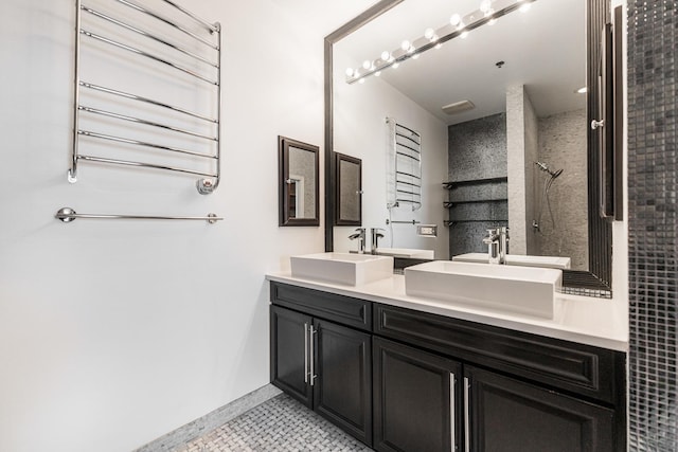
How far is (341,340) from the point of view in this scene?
1.51 m

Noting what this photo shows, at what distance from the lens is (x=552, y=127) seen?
1.38 metres

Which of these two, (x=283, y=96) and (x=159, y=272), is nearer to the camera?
(x=159, y=272)

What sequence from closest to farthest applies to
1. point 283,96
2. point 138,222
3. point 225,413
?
point 138,222 < point 225,413 < point 283,96

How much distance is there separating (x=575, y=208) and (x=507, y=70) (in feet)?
2.54

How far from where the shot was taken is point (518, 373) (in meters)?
0.98

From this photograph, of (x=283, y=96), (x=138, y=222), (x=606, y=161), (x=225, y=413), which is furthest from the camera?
(x=283, y=96)

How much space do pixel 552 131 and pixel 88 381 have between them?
228 centimetres

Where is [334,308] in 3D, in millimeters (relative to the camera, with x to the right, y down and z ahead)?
(-24, 422, 1528)

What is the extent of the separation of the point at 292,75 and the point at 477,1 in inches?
46.1

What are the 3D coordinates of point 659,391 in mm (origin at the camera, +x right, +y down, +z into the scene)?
(789, 407, 736)

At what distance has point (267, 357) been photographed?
1889 millimetres

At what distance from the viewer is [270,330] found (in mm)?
1894

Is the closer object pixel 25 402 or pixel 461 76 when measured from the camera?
pixel 25 402

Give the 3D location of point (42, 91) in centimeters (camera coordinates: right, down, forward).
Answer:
(-111, -50, 112)

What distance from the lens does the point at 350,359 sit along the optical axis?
57.8 inches

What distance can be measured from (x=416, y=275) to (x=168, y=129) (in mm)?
1344

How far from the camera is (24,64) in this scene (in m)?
1.08

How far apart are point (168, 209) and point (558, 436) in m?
1.75

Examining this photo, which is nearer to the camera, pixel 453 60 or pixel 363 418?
pixel 363 418

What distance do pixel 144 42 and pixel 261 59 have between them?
674 millimetres

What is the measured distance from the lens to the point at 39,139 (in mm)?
1109

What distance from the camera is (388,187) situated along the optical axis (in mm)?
2064
